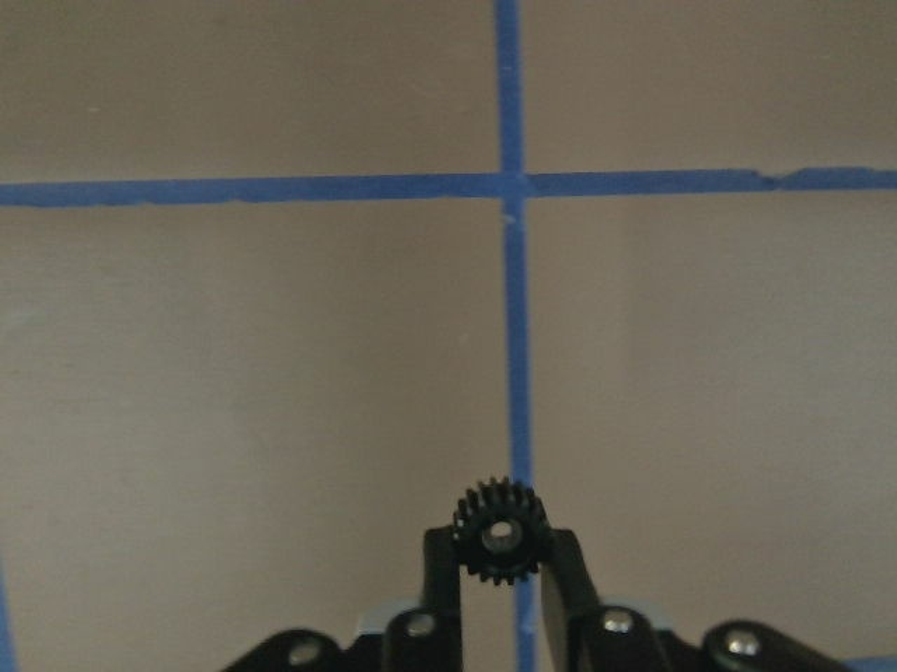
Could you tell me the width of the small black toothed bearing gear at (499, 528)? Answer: Just about 2.1 cm.
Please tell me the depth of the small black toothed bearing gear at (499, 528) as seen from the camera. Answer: I'd estimate 15.1 cm.
